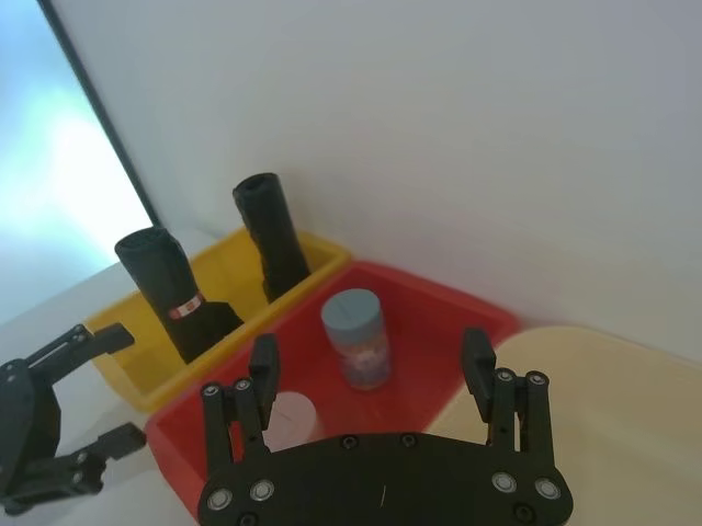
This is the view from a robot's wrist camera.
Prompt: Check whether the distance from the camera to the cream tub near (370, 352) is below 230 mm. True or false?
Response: false

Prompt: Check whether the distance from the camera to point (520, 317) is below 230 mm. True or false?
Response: false

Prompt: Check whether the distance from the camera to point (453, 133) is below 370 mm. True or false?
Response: true

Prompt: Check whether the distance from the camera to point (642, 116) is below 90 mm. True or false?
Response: false

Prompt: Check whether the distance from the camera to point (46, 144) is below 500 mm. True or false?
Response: false

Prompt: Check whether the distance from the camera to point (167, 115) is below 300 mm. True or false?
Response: false

